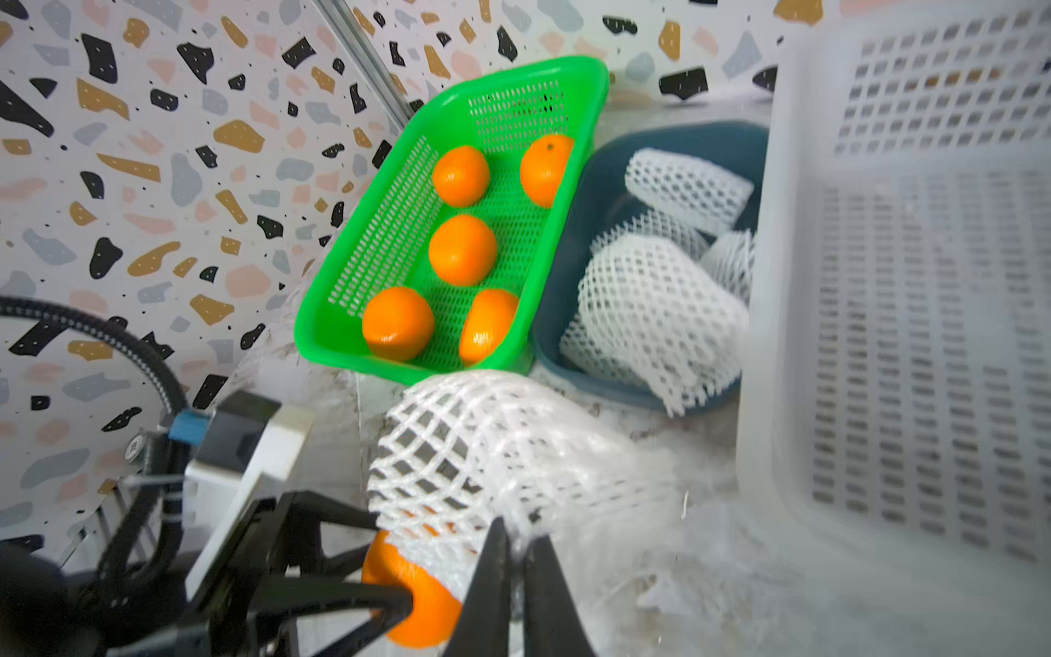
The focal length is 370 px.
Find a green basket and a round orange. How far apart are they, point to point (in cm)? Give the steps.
Green basket: pixel (501, 110), depth ≈ 47.2 cm
Round orange: pixel (461, 169), depth ≈ 46.0 cm
Offset in the image plane ≈ 9.0 cm
Depth offset = 47.2 - 46.0 = 1.2 cm
Distance = √(offset in the image plane² + depth offset²) = √(9.0² + 1.2²) = 9.1 cm
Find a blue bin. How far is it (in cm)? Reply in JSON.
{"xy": [731, 142], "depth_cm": 32.0}
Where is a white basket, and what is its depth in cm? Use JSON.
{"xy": [895, 425], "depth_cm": 22.9}
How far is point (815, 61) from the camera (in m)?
0.276
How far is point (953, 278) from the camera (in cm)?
25.3
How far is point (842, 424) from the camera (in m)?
0.240
